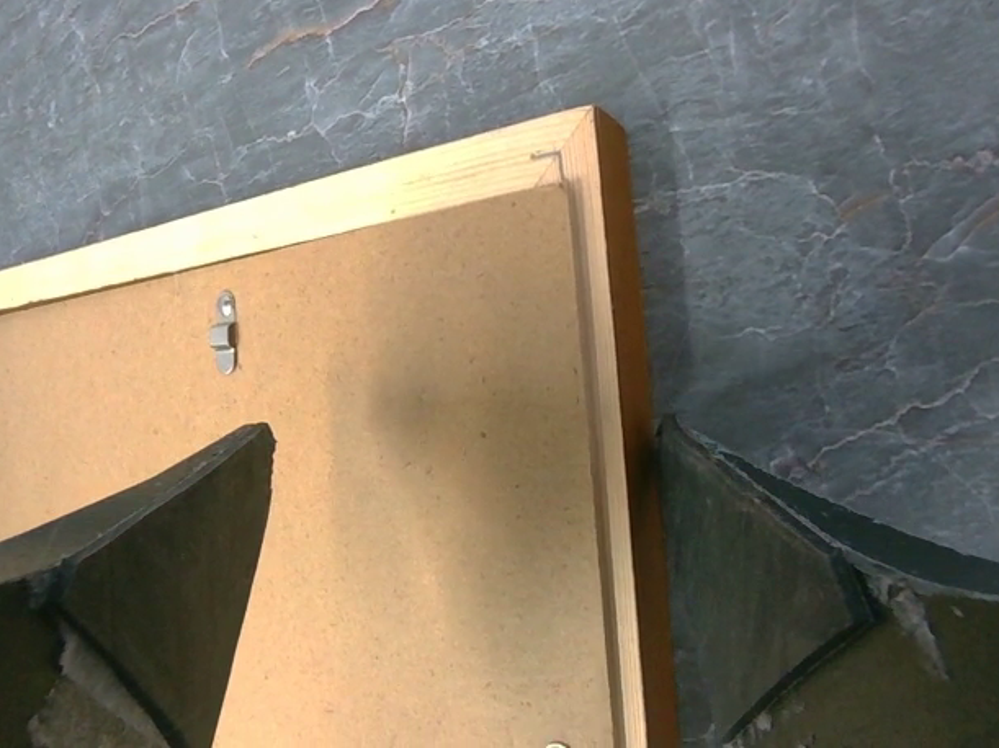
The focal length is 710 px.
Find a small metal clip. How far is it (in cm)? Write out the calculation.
Position in the image: (226, 324)
Endpoints: (222, 291), (222, 373)
Apparent size = 373 - 291 = 82 px
Actual size: about 2.4 cm
Distance from the camera = focal length * actual size / apparent size = 710 * 2.4 / 82 = 20.8 cm
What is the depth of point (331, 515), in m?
0.186
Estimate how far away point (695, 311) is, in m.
0.150
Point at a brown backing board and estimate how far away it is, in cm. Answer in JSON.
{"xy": [424, 629], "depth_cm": 17.2}
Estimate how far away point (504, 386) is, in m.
0.159
